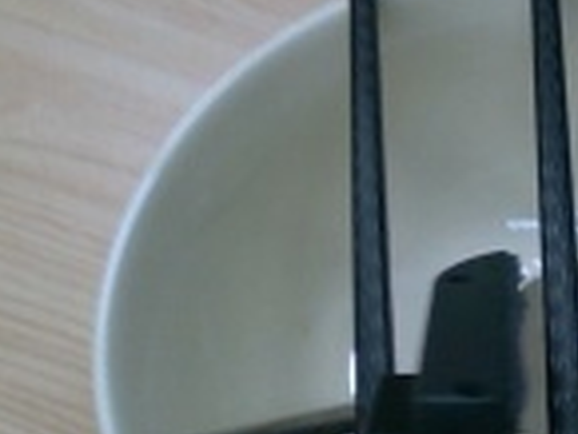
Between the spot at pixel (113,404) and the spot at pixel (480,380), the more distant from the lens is the spot at pixel (113,404).
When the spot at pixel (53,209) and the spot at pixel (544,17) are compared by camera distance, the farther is the spot at pixel (53,209).
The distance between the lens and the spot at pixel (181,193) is 6 in.
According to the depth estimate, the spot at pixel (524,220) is 7 in from the camera.
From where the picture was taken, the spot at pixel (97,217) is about 10 in away.
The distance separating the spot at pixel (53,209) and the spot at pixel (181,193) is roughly 4 in.
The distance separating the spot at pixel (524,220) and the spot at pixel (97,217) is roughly 5 in.
